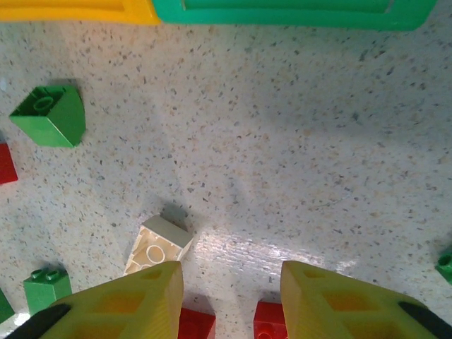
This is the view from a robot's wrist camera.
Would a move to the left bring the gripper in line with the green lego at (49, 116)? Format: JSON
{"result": true}

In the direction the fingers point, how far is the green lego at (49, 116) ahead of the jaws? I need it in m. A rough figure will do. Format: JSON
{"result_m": 0.10}

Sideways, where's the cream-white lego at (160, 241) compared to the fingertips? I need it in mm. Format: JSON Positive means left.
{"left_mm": 44}

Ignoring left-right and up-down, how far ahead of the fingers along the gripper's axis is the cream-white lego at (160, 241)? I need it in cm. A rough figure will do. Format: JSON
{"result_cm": 7}

